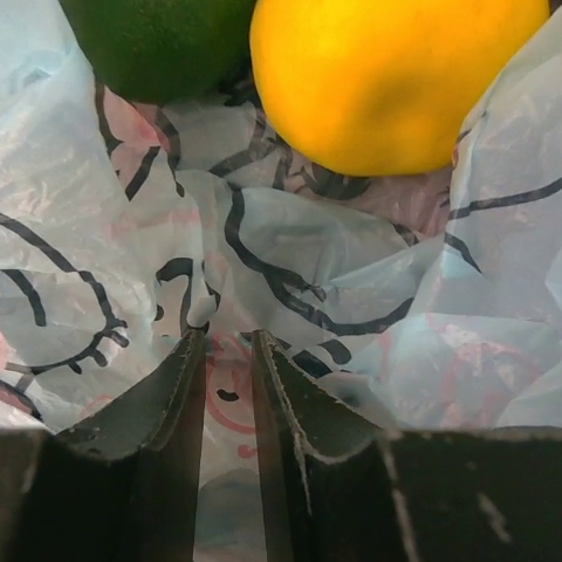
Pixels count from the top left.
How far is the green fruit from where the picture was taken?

147 mm

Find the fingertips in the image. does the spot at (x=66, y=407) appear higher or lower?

Lower

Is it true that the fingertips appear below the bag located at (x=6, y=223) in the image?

Yes

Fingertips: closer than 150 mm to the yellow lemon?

Yes

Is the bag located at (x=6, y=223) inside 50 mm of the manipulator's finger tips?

No

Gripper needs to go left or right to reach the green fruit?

Left

